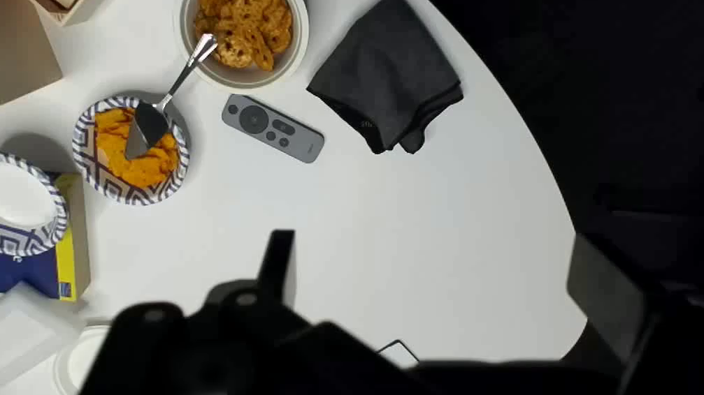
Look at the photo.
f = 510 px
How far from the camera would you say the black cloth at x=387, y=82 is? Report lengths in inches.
About 25.6in
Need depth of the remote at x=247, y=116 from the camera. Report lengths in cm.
About 68.0cm
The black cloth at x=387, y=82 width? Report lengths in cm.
About 15.6cm
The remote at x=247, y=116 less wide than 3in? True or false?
True
